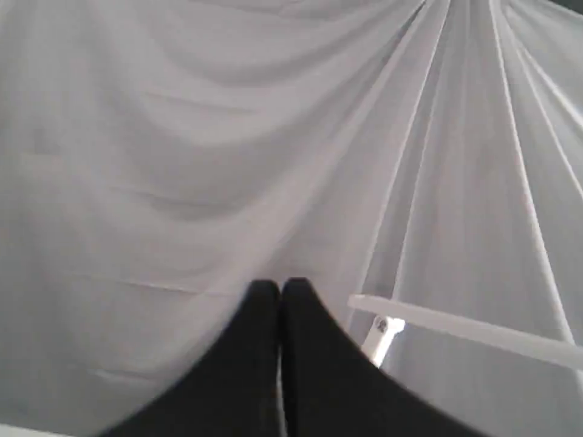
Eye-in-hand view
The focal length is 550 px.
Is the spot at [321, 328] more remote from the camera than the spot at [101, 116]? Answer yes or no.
no

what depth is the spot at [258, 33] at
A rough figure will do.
Approximately 59 cm.

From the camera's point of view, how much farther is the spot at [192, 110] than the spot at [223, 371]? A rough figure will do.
The gap is 51 cm.

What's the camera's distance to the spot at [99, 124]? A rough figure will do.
58 cm from the camera.

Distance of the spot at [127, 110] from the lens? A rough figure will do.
Approximately 58 cm.

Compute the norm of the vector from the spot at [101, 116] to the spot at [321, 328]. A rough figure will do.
Just about 54 cm.

